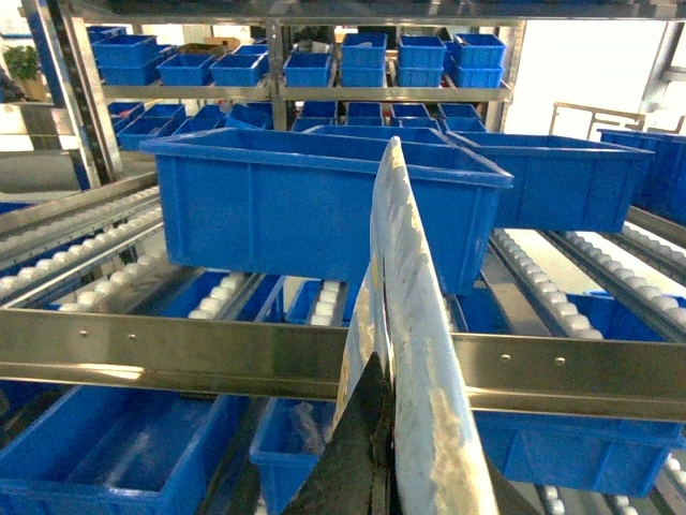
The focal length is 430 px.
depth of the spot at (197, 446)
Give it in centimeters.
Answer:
81.6 cm
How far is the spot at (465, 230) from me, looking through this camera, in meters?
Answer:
0.550 m
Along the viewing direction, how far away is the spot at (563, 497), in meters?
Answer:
0.955 m
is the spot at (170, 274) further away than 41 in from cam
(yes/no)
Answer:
No
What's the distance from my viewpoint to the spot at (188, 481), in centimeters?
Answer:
79.4 cm
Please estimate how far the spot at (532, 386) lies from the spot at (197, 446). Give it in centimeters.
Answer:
63.9 cm
